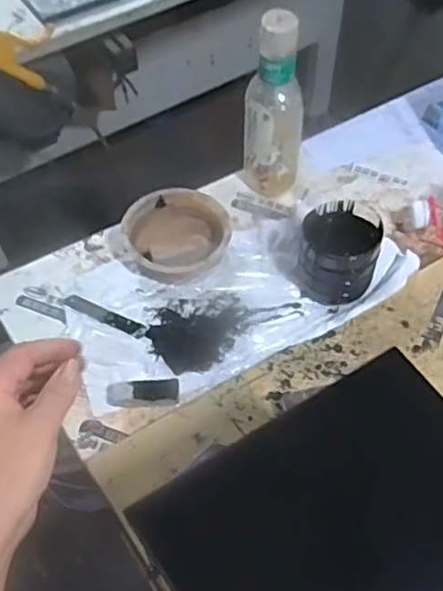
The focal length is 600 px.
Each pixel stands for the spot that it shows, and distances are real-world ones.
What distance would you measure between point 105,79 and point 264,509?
1.124m

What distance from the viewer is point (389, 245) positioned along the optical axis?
0.790m

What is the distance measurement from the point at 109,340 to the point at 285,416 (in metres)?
0.225

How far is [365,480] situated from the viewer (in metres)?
0.571

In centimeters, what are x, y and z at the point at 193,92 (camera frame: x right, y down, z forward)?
(-7.3, -55.3, 191.7)

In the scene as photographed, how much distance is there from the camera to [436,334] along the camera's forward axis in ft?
2.280

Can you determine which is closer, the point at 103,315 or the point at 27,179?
the point at 103,315

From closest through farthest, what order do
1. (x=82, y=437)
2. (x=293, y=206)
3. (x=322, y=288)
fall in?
(x=82, y=437) → (x=322, y=288) → (x=293, y=206)

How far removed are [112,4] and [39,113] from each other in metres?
0.219

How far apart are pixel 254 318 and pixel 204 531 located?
25.5 centimetres

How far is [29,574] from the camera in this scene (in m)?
1.102

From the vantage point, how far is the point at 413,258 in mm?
760

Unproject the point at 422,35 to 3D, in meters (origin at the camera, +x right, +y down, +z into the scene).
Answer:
(0.614, -0.752, 2.023)

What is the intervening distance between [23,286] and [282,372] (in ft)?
1.093

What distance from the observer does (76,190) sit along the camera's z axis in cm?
213.8

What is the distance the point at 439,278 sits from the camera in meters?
0.745

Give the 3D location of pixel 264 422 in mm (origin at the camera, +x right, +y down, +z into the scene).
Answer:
(46, 136, 621)

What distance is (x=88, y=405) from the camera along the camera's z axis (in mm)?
651

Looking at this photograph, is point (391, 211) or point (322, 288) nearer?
point (322, 288)

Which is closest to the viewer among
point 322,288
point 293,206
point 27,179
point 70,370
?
point 70,370

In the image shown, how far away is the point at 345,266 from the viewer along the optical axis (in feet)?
2.283

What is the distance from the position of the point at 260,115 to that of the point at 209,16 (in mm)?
1146

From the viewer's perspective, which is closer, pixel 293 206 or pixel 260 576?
pixel 260 576
